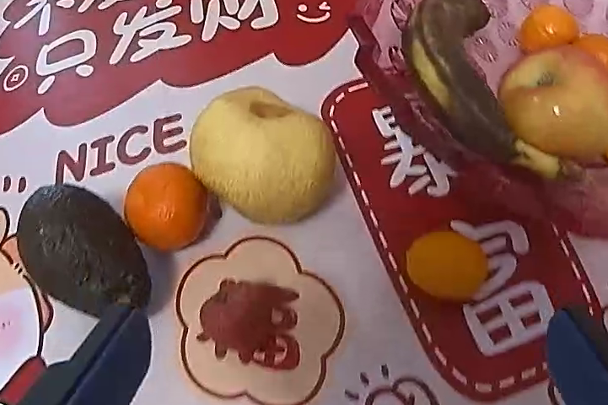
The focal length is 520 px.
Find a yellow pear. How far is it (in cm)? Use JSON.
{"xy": [260, 155], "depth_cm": 22.7}
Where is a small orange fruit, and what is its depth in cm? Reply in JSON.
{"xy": [447, 264], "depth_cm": 22.3}
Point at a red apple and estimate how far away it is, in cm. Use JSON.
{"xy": [556, 102], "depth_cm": 23.2}
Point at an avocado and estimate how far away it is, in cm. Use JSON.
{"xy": [80, 247], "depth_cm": 21.3}
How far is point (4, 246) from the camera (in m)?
0.269
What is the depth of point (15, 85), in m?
0.360
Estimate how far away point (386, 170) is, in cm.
28.6
